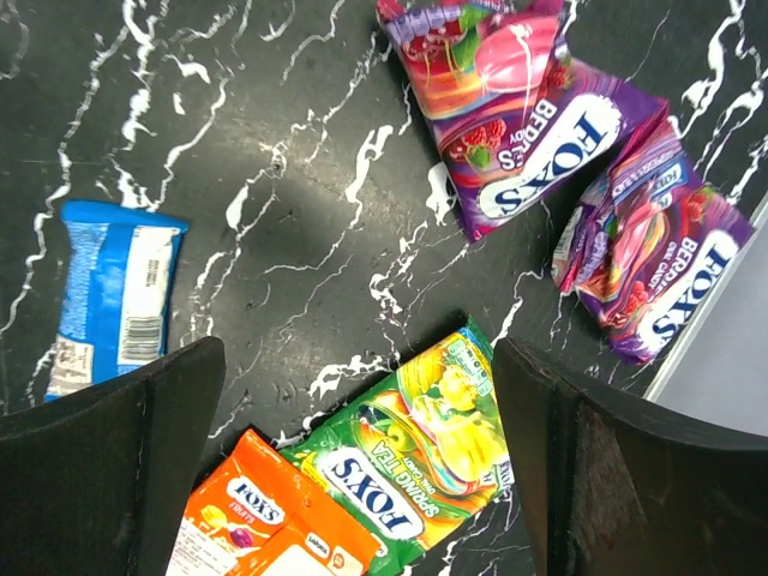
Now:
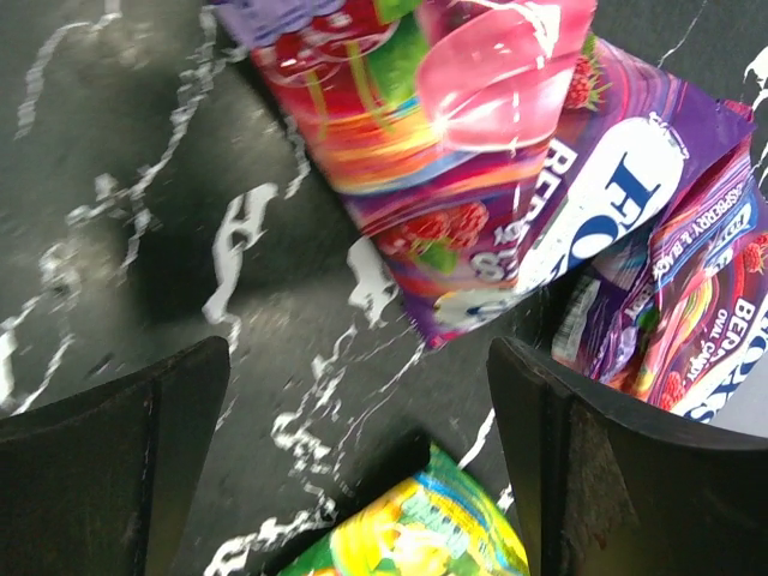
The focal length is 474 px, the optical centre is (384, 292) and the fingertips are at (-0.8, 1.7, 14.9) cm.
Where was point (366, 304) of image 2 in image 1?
[435, 208]
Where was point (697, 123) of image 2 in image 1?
[627, 98]
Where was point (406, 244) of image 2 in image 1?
[463, 149]
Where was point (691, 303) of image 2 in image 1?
[649, 233]
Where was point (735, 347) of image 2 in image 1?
[683, 270]
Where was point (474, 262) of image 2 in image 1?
[499, 157]
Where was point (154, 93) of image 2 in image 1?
[342, 71]
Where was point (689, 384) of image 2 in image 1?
[650, 291]
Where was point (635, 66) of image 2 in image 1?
[592, 71]
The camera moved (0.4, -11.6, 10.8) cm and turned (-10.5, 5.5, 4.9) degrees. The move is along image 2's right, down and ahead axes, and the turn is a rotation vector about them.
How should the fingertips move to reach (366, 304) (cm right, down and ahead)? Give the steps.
Same point in image 1: (435, 208)
Lens distortion: small
With the camera's turn undone = (435, 208) rotated by (10.5, -5.5, -4.9) degrees = (379, 113)
Parallax in y = 113 - 304 = -191 px
Pixels from centre = 113 - 292 = -179 px
Depth = (focal length * move down - pixels from centre * move ahead) / parallax = (474 * (-11.6) - (-179) * 10.8) / (-191) = (-5498.4 - (-1933.2)) / (-191) = -3565.2 / (-191) = 18.7 cm
Right of the camera = (x - centre x) * depth / focal length = (366 - 384) * 18.7 / 474 = -0.7 cm
Down from the camera = (y - centre y) * depth / focal length = (304 - 292) * 18.7 / 474 = 0.5 cm
From the fingertips = (right, down, depth) - fingertips = (-0.7, 0.5, 18.7) - (-0.8, 1.7, 14.9) = (0.1, -1.2, 3.8) cm
Between the fingers? no
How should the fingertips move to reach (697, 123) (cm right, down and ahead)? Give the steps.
Same point in image 1: (627, 98)
Lens distortion: small
With the camera's turn undone = (627, 98) rotated by (10.5, -5.5, -4.9) degrees = (571, -21)
Parallax in y = -21 - 123 = -144 px
Pixels from centre = -21 - 292 = -313 px
Depth = (focal length * move down - pixels from centre * move ahead) / parallax = (474 * (-11.6) - (-313) * 10.8) / (-144) = (-5498.4 - (-3380.4)) / (-144) = -2118 / (-144) = 14.7 cm
Right of the camera: about 9.9 cm
Down from the camera: about -5.3 cm
From the fingertips = (right, down, depth) - fingertips = (9.9, -5.3, 14.7) - (-0.8, 1.7, 14.9) = (10.7, -7.0, -0.2) cm
Between the fingers? no
